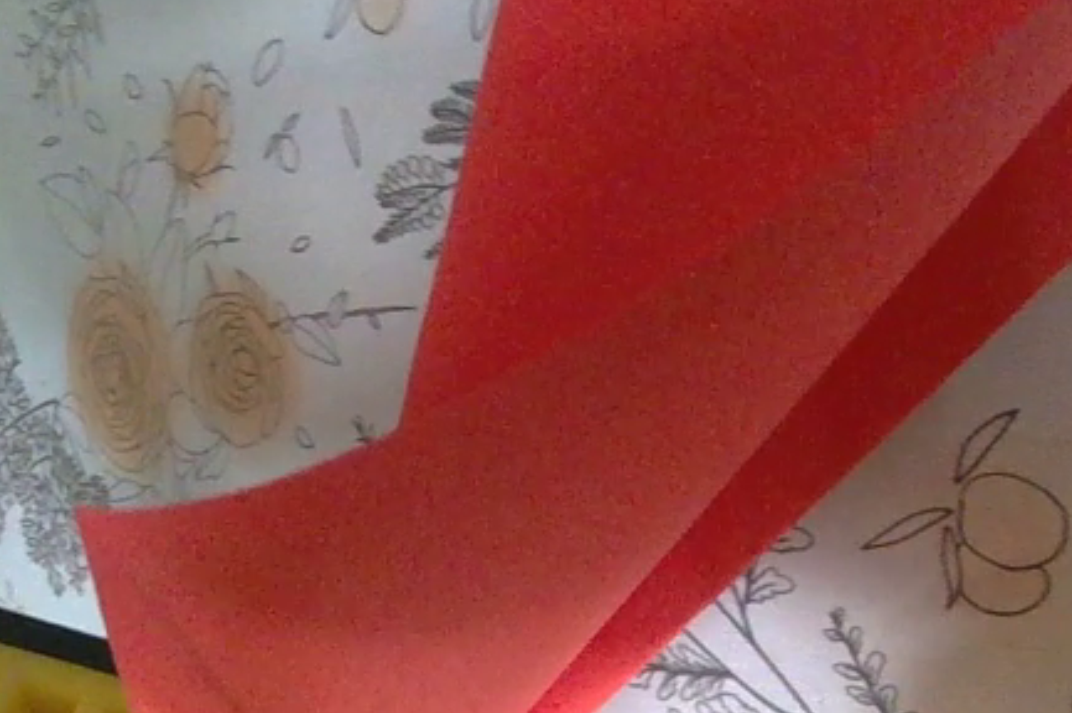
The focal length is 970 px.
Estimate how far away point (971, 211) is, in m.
0.079
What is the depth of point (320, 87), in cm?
13.7
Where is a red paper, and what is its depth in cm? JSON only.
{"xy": [815, 100], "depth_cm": 8.6}
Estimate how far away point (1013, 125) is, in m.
0.074
